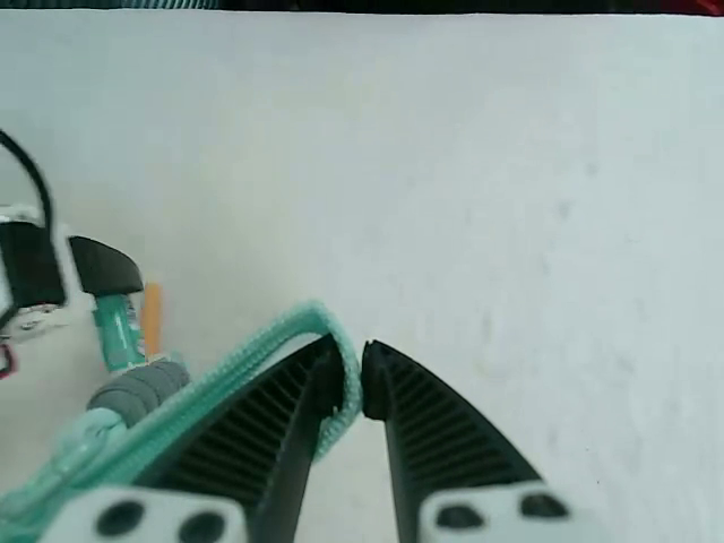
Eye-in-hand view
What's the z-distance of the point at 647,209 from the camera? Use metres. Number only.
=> 0.304
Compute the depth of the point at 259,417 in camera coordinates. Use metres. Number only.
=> 0.101
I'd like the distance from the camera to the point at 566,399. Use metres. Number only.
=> 0.290
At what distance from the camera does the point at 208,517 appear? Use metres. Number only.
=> 0.073
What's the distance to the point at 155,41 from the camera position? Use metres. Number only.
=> 0.385
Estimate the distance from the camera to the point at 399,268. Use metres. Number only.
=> 0.319
